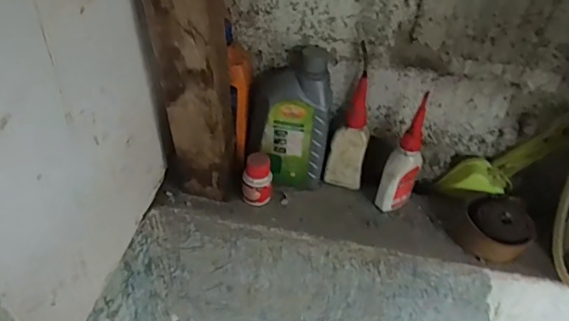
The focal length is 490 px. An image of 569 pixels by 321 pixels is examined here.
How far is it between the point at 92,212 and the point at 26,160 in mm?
132

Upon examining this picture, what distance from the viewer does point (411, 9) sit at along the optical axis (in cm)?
58.8

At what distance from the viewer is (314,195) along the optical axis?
0.728 meters

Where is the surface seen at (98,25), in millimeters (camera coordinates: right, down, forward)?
(-172, -125, 452)

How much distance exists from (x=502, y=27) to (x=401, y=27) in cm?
11.7

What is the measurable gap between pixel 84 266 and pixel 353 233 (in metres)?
0.346

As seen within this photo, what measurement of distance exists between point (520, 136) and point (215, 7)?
44.9 centimetres

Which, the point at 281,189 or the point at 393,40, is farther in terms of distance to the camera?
the point at 281,189

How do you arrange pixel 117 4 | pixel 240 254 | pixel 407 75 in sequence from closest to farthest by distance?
pixel 117 4
pixel 407 75
pixel 240 254

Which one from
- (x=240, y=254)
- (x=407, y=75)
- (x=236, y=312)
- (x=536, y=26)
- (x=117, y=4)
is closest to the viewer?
(x=117, y=4)

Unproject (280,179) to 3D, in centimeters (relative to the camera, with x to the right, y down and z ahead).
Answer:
(-0.6, 2.8, 72.2)

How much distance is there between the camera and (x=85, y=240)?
0.504 meters

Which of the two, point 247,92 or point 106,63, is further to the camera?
point 247,92

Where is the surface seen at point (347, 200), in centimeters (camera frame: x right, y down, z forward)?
(9.5, 6.0, 72.6)

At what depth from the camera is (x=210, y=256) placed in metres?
0.737

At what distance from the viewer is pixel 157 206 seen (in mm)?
691

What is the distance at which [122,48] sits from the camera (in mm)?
507

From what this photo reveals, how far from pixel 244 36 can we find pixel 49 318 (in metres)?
0.408

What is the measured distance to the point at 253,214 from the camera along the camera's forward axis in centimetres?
68.9

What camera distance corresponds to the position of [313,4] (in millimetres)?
603

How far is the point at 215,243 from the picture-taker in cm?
71.4

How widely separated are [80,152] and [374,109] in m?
0.398

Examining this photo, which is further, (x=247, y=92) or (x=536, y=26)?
(x=247, y=92)
